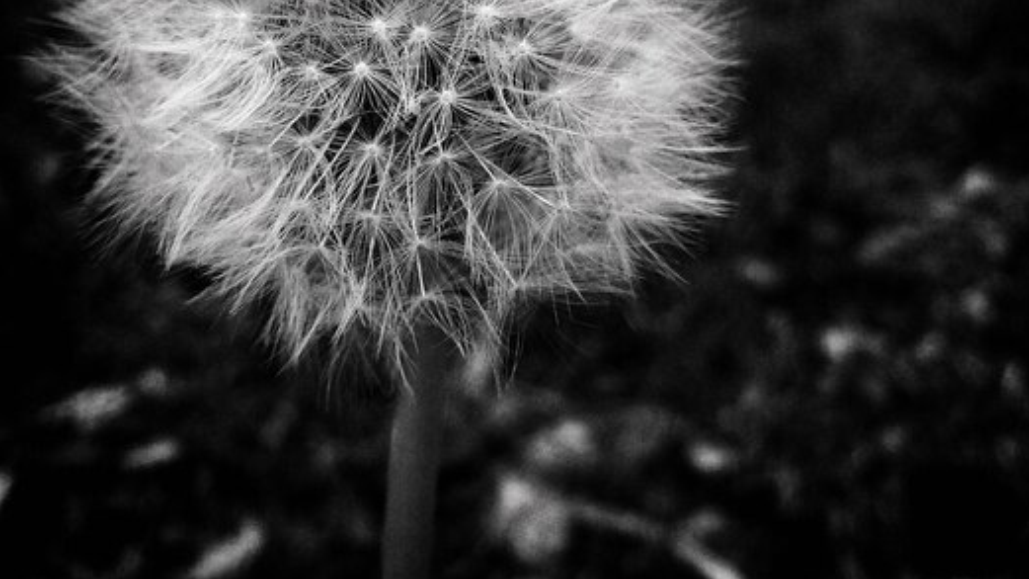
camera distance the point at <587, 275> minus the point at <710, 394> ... -5.0cm
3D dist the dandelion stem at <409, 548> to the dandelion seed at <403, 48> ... 3.5cm
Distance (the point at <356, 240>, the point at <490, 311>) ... 1.0cm
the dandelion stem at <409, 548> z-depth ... 10.1cm
